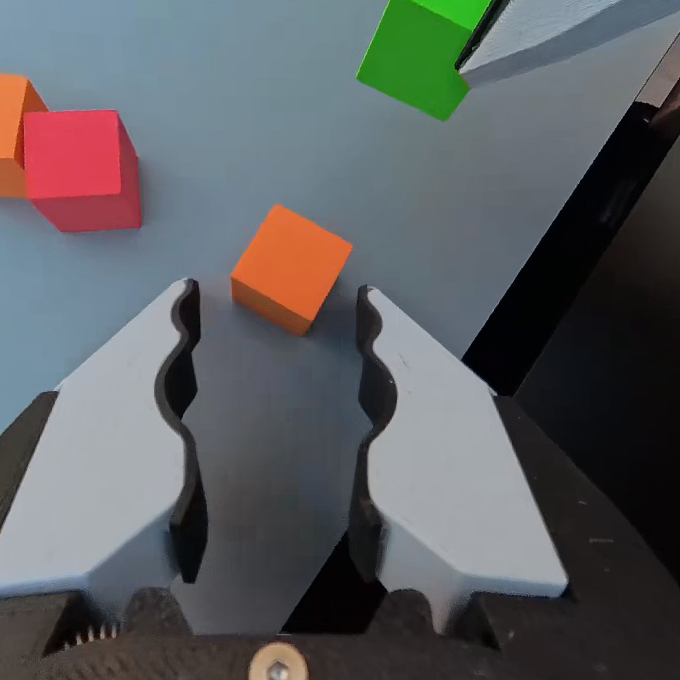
[request] From this vantage point, how far off is pixel (576, 387)? I need it in mm. Number only.
[reply] 172
[request] Say which is more distant from the camera: pixel (454, 244) or pixel (445, 550).
[reply] pixel (454, 244)
[request] Let me know the depth of pixel (198, 51). I need it in mm. Number only.
[reply] 166
[request] What is the distance between the camera and pixel (377, 196)? I need it in mm. Number only.
[reply] 170
[request] How much distance separates the camera from pixel (70, 350)? I need it in mm. Number only.
[reply] 142
[request] Need depth of pixel (206, 311) from the camera. I need it in mm. Number only.
[reply] 152
